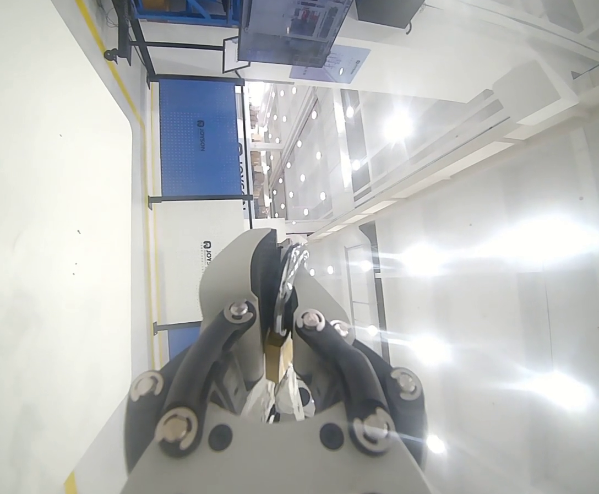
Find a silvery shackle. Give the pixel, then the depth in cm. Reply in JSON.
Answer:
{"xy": [292, 262], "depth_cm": 11.5}

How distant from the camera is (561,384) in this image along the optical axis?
3.028 meters

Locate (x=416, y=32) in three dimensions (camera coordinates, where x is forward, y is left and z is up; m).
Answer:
(3.095, -1.379, 2.519)

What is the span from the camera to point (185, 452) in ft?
0.173

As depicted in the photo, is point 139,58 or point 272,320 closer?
point 272,320

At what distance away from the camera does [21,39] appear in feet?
0.753

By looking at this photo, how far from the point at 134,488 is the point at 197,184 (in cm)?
333.4

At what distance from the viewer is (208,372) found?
0.070 metres

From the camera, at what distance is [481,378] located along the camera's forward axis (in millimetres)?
3727

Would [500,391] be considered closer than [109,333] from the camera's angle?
No

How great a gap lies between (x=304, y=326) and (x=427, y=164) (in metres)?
4.784

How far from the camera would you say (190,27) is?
252.5 centimetres

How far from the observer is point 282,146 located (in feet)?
19.513

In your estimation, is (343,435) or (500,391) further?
(500,391)

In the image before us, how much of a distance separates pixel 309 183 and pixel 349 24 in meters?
3.674

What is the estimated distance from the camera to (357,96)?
4.772 m

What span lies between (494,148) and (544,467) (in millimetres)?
4240

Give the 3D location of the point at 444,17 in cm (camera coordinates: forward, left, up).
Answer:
(313.8, -175.7, 276.7)
